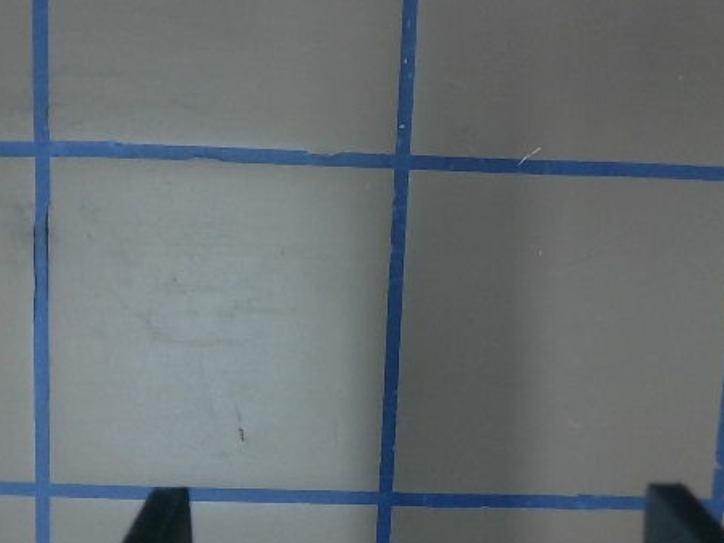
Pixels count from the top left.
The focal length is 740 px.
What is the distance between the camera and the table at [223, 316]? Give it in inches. 20.1
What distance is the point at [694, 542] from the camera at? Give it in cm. 12.6
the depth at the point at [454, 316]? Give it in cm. 51.6
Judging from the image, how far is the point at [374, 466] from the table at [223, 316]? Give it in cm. 15.0
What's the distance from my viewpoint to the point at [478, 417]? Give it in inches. 20.8
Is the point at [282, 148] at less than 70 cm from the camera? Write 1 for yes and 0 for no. 1
